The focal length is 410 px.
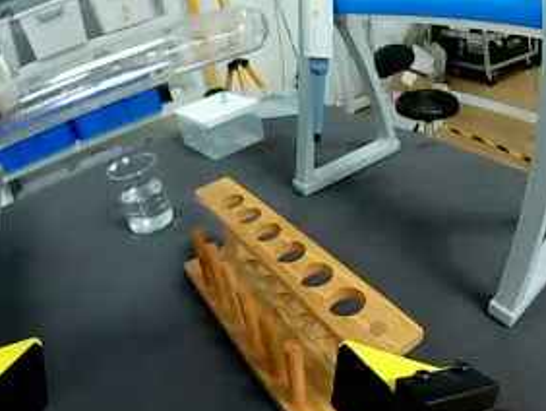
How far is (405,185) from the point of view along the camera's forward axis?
0.470 meters

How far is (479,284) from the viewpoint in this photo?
0.316m

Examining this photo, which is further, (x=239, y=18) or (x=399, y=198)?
(x=399, y=198)

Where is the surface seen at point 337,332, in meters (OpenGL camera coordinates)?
(0.035, -0.065, -0.203)

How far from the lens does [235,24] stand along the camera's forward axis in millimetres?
137

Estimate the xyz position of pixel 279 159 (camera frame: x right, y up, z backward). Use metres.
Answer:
(0.010, 0.066, -0.591)

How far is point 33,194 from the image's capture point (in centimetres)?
66.9

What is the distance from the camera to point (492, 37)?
269.0 centimetres

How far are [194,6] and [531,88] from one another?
8.714ft

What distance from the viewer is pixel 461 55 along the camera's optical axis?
2.904 m

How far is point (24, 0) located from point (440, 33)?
9.813 feet

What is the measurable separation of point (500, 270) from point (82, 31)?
1732mm

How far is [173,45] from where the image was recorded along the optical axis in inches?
5.06

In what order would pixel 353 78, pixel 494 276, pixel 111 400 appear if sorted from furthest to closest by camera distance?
pixel 353 78 > pixel 494 276 > pixel 111 400

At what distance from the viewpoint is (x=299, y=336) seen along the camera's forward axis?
11.59 inches

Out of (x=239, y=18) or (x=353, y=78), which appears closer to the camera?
(x=239, y=18)

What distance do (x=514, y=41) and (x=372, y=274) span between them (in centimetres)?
348.2
